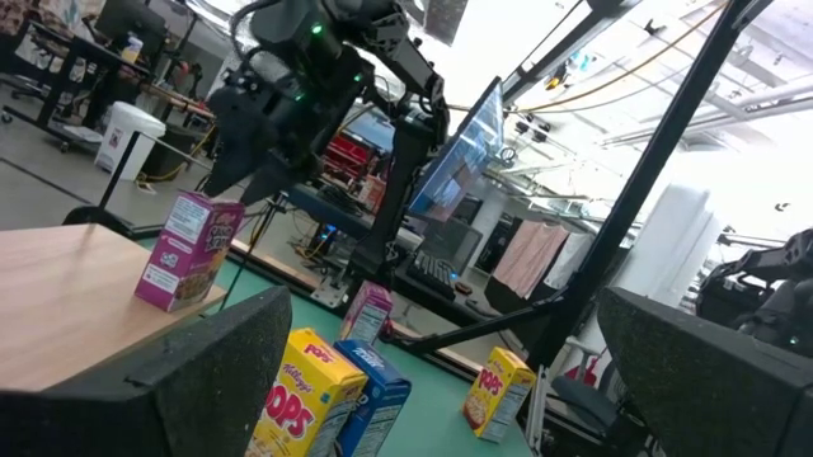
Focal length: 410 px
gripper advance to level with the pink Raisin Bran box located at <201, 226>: 29 cm
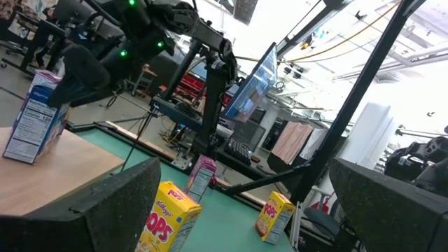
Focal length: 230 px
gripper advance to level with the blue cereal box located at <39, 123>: 23 cm
